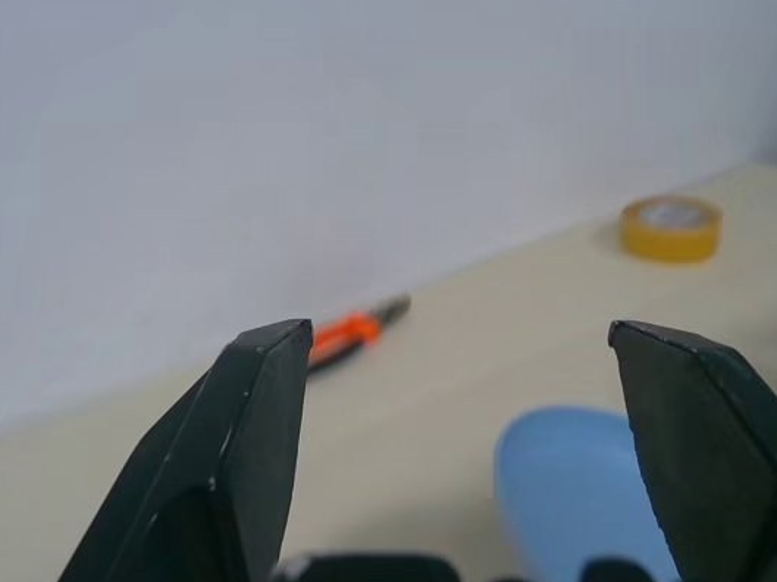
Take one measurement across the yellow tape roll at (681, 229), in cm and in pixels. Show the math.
Real span ≈ 10.4 cm
Endpoints: (620, 223), (718, 233)
Apparent span = √((718 - 620)² + (233 - 223)²) = 99 px
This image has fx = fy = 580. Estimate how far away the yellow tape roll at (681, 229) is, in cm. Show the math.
Distance from the camera = focal length × real span / apparent span = 580 × 10.4 / 99 = 60.9 cm
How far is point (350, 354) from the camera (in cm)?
55.3
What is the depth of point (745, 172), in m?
0.830
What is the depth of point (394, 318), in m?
0.593
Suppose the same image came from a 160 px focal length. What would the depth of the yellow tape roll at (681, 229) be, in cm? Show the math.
Distance from the camera = focal length × real span / apparent span = 160 × 10.4 / 99 = 16.8 cm
